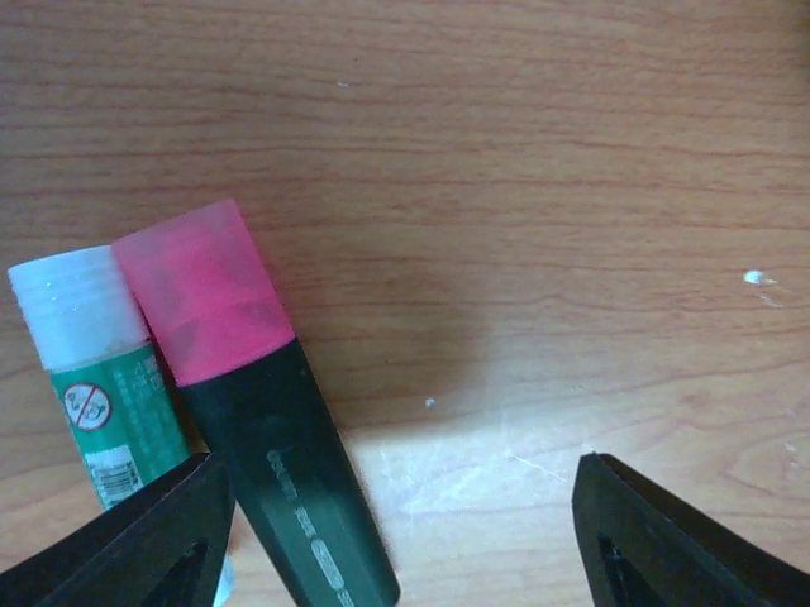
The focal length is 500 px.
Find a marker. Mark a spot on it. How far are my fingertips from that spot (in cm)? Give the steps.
Where the fingertips would meet: pixel (403, 484), depth ≈ 9.5 cm
Marker: pixel (247, 380), depth ≈ 10.1 cm
Ahead = object depth - fingertip depth = 10.1 - 9.5 = 0.6 cm
Right of the fingertips ≈ -3.2 cm
Down from the fingertips ≈ -1.9 cm
Distance = √(ahead² + right² + down²) = √(0.6² + (-3.2)² + (-1.9)²) = 3.8 cm
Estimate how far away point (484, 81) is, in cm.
11.6
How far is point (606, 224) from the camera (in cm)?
12.6
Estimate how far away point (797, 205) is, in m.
0.133
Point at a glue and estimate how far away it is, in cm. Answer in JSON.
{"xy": [95, 361], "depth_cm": 9.4}
